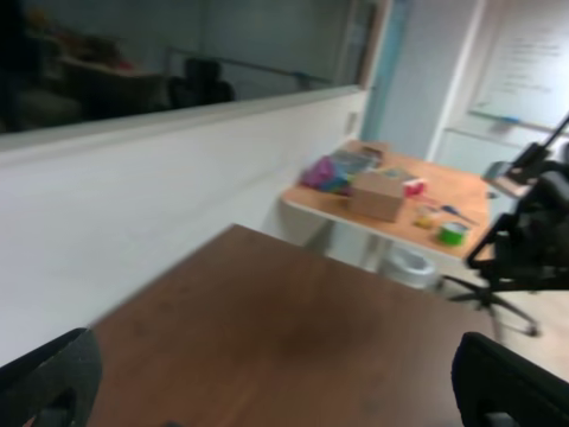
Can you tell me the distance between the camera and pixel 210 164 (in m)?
1.03

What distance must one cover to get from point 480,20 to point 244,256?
3.22 m

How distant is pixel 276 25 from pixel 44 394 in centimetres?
138.4

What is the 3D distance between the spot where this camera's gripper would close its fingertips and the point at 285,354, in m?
0.74

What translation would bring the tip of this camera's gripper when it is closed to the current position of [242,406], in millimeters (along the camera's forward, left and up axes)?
(566, 70, -300)

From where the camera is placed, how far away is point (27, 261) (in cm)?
61.2

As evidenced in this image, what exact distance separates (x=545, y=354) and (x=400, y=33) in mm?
2584

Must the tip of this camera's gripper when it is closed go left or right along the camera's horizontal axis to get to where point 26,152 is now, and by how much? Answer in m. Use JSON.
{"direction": "left", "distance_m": 0.384}

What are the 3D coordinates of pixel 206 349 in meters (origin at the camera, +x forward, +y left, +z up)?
(0.763, 0.155, -0.271)

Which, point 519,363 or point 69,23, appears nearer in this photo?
point 519,363

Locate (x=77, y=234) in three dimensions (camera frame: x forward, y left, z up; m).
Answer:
(0.691, 0.378, -0.038)

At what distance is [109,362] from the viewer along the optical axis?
69.1 centimetres

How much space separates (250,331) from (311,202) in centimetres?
80.9

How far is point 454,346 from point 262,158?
2.642 ft

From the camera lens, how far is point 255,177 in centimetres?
131.3

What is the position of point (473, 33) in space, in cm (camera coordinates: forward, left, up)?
(316.7, -154.7, 147.2)

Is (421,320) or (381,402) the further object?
(421,320)

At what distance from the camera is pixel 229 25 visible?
3.495 ft

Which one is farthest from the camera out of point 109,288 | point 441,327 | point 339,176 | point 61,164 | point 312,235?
point 312,235

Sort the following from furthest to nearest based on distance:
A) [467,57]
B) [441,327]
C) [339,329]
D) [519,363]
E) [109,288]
[467,57] → [441,327] → [339,329] → [109,288] → [519,363]

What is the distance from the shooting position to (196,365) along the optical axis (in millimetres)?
722

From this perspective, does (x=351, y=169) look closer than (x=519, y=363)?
No

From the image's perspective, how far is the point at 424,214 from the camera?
1.58 metres

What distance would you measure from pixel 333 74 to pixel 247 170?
94.7 centimetres

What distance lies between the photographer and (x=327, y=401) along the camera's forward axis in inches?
27.79

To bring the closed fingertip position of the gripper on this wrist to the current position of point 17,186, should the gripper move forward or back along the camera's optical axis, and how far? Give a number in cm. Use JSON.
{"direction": "forward", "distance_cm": 46.9}

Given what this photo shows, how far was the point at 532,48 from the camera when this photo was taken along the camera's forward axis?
123.19 inches
